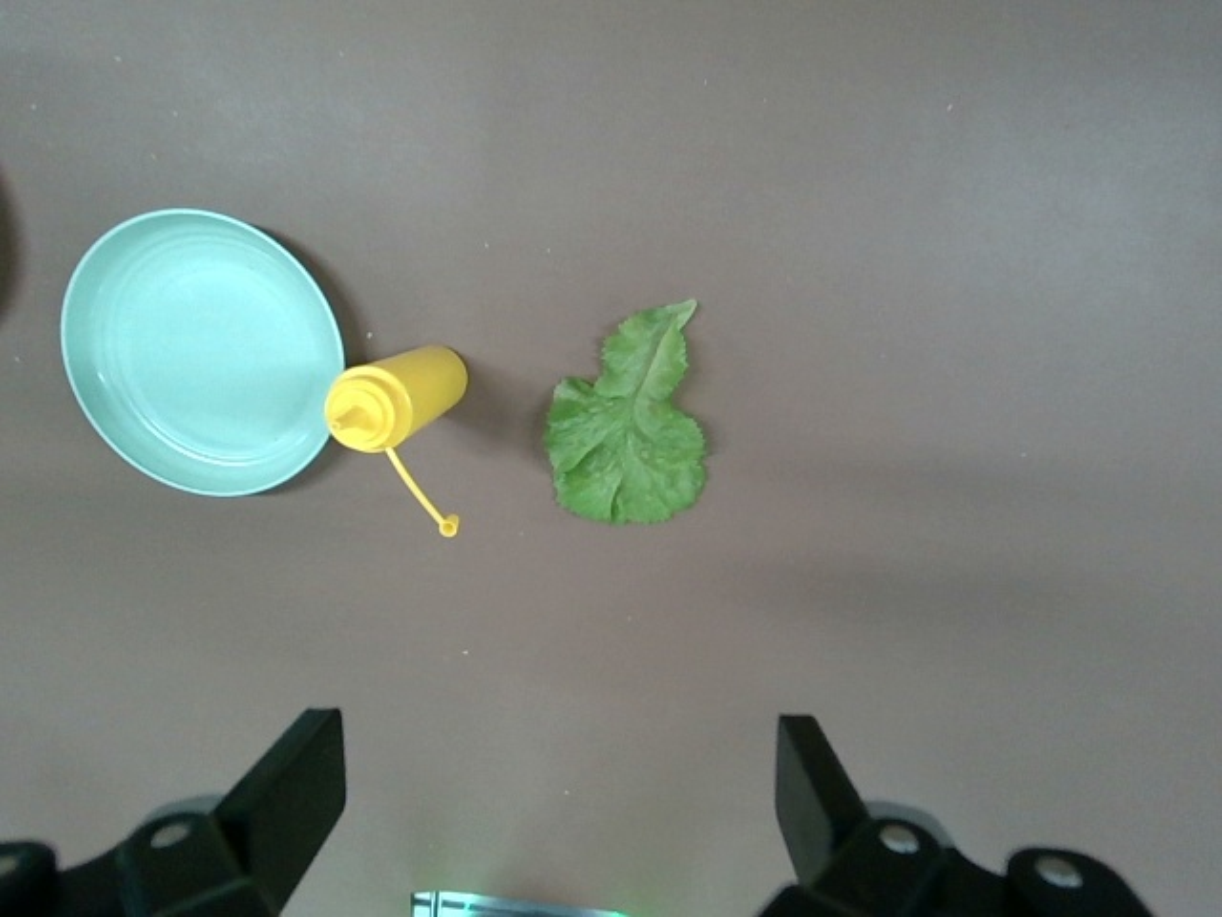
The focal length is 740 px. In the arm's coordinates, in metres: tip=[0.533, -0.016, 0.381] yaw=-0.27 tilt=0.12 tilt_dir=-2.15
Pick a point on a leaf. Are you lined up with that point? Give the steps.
Leaf: at (625, 453)
Spot straight below the gripper: (614, 424)
Error right in the picture ≈ 0.007 m
Error up in the picture ≈ -0.023 m
Picture right, in the arm's axes = (cos(yaw), sin(yaw)) = (cos(-0.27), sin(-0.27)) = (0.964, -0.267)
Picture up, in the arm's axes = (-sin(yaw), cos(yaw)) = (0.267, 0.964)
Move = error right × picture right + error up × picture up = 0.007 × (0.964, -0.267) + (-0.023) × (0.267, 0.964) = (0.001, -0.024) m
Target = tip + move = (0.533, -0.016) + (0.001, -0.024) = (0.534, -0.040) m
Length of the move = √(0.001² + (-0.024)²) = 0.024 m
Lined up (within 0.02 m)? 0.024 ≥ 0.02, so no
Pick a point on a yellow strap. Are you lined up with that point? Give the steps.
Yellow strap: at (447, 524)
Spot straight below the gripper: (614, 424)
Error right in the picture ≈ -0.092 m
Error up in the picture ≈ -0.036 m
Picture right, in the arm's axes = (cos(yaw), sin(yaw)) = (cos(-0.27), sin(-0.27)) = (0.964, -0.267)
Picture up, in the arm's axes = (-sin(yaw), cos(yaw)) = (0.267, 0.964)
Move = error right × picture right + error up × picture up = -0.092 × (0.964, -0.267) + (-0.036) × (0.267, 0.964) = (-0.098, -0.010) m
Target = tip + move = (0.533, -0.016) + (-0.098, -0.010) = (0.435, -0.026) m
Length of the move = √((-0.098)² + (-0.010)²) = 0.099 m
Lined up (within 0.02 m)? 0.099 ≥ 0.02, so no
